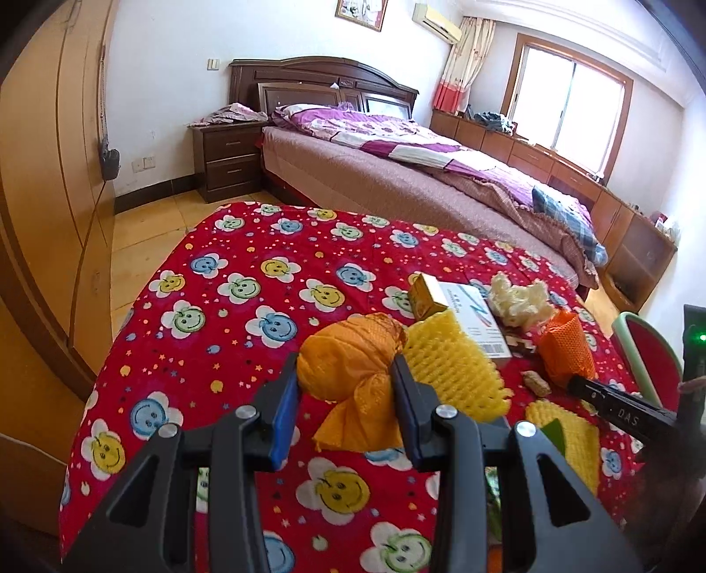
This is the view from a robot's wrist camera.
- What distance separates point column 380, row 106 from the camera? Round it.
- approx. 90 inches
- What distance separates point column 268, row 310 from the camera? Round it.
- approx. 8 inches
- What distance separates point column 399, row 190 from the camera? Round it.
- approx. 37 inches
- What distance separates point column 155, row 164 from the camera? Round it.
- approx. 54 inches
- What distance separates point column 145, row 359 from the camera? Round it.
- approx. 6 inches
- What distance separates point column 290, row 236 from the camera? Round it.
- approx. 12 inches
